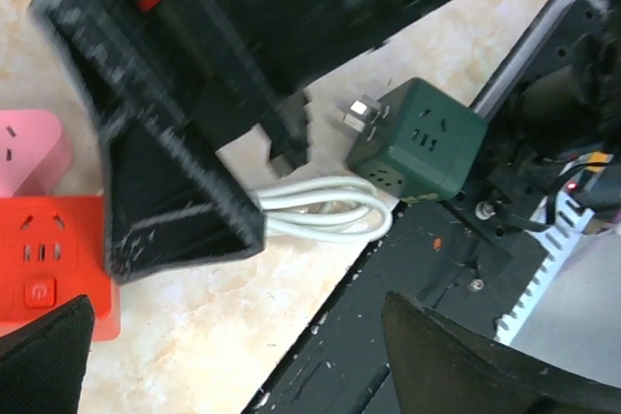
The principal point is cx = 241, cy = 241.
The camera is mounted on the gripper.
**how far is the red plastic cube socket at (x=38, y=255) from the camera along each axis (x right, y down, z forward)? give three numbers in meters.**
(-0.091, 0.006, 0.215)

**What is the vector from the point where the gripper's fingertips close together to the dark green cube adapter? Camera axes: x right, y down, z forward. Unit: meters.**
(0.102, -0.072, 0.132)

